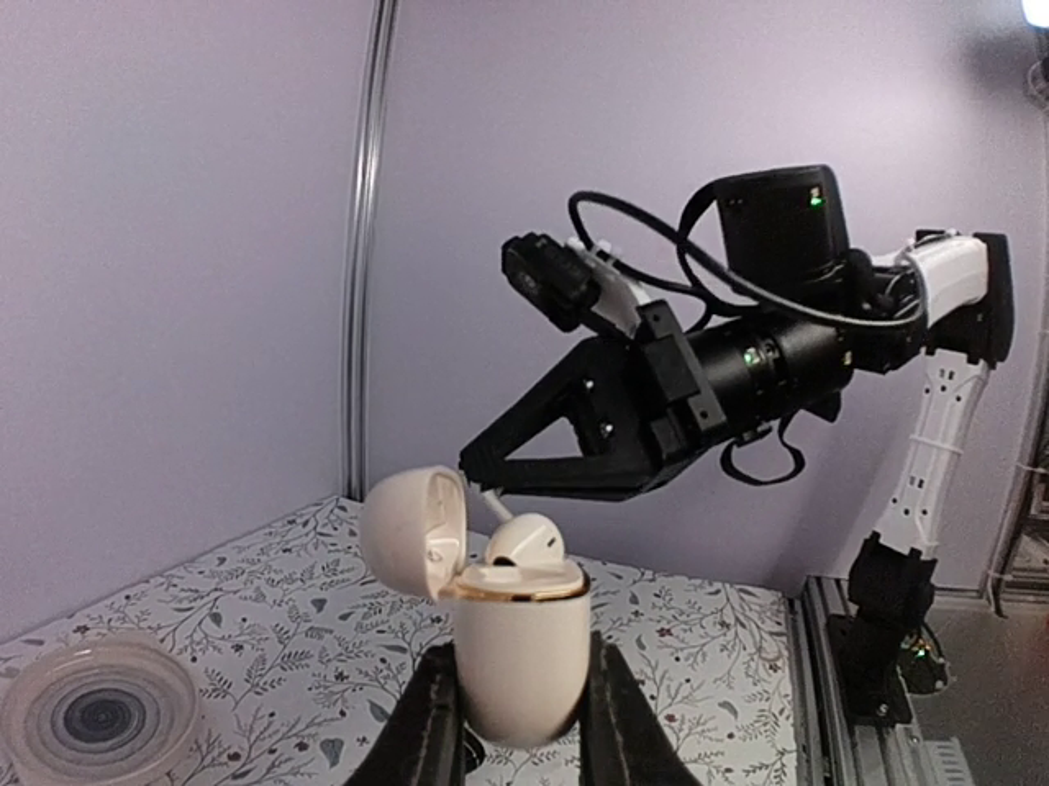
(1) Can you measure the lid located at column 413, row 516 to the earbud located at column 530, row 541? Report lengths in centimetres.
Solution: 1.9
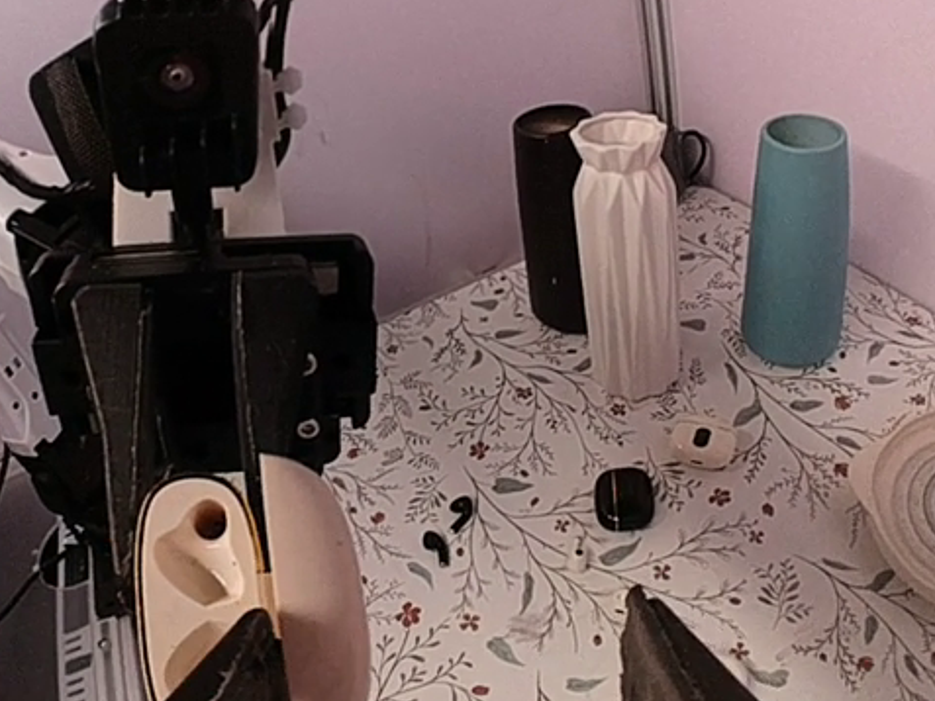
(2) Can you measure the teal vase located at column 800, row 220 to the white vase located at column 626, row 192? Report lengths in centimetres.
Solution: 14.7
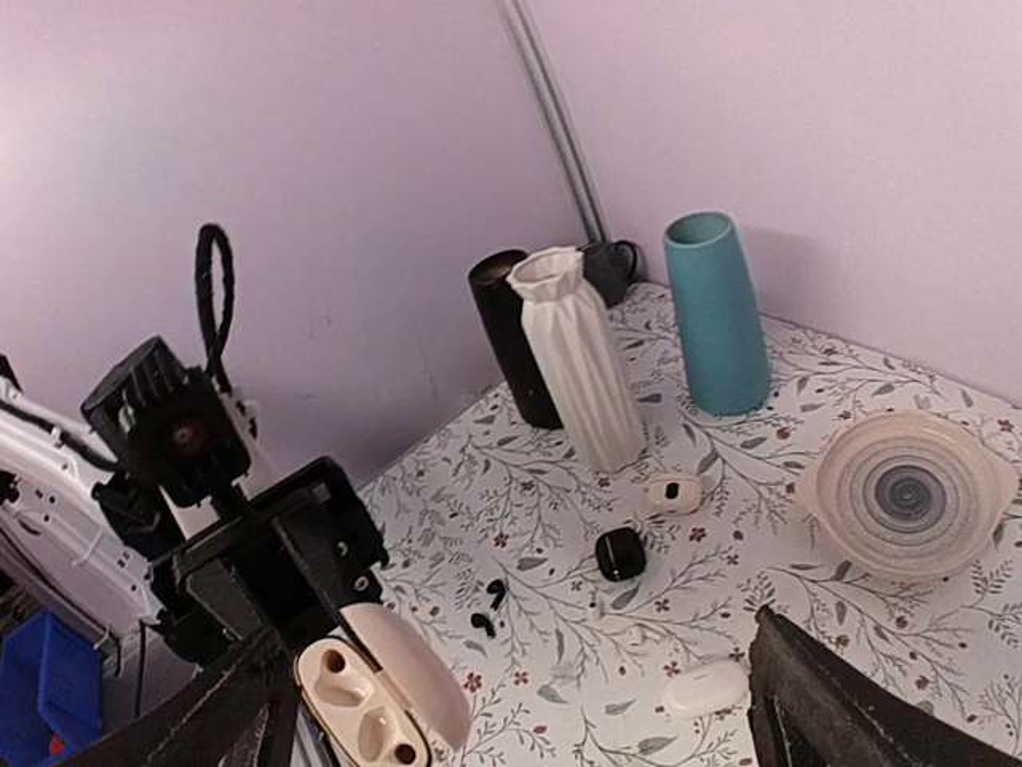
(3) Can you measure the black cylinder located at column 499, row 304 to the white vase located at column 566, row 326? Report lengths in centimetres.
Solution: 11.9
